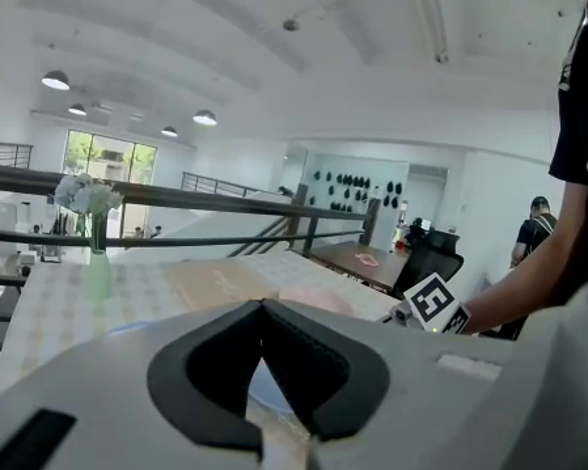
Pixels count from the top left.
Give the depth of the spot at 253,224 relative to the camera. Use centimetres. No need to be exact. 295 centimetres
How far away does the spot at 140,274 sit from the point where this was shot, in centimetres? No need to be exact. 53 centimetres
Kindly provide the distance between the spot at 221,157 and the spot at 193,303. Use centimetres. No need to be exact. 502 centimetres
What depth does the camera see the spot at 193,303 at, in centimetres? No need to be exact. 51 centimetres
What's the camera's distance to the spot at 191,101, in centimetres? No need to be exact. 397 centimetres
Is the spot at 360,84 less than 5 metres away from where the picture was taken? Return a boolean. true
